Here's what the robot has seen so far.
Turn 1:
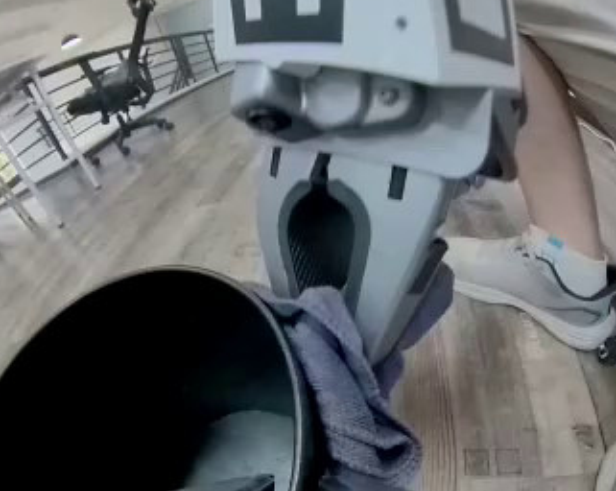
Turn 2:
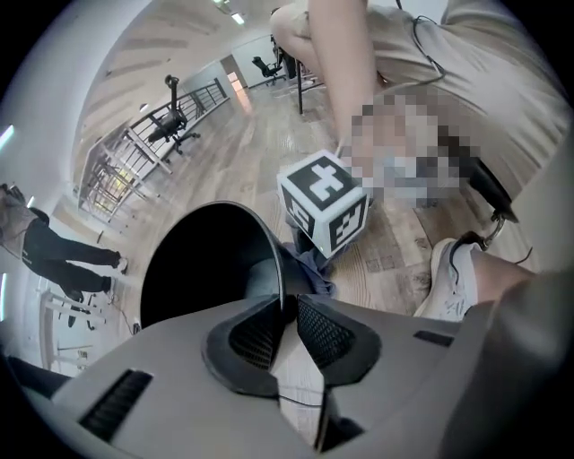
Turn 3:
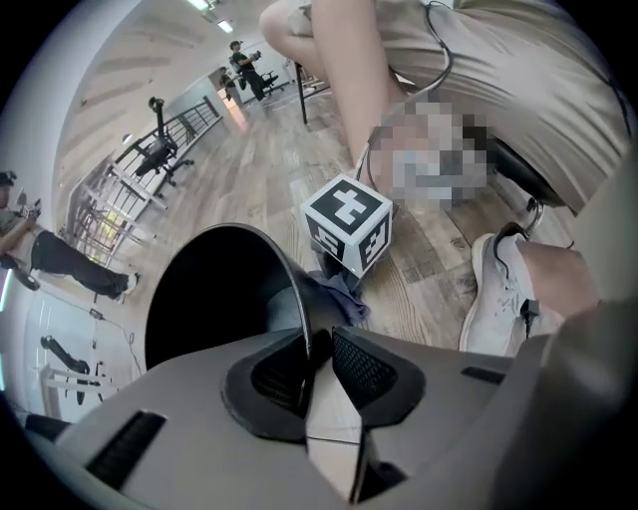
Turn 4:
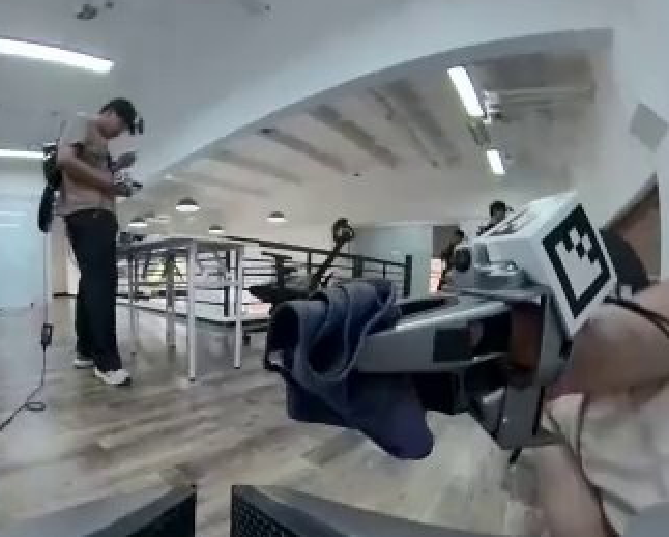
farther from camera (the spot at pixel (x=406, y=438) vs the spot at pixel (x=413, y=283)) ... The spot at pixel (x=413, y=283)
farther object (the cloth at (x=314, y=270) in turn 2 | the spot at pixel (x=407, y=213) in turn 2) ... The spot at pixel (x=407, y=213) in turn 2
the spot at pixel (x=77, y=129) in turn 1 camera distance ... 2387 mm
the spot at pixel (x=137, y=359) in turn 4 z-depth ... 1635 mm
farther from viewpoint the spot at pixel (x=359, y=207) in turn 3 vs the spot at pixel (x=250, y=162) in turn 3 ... The spot at pixel (x=250, y=162) in turn 3
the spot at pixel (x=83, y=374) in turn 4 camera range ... 1242 mm
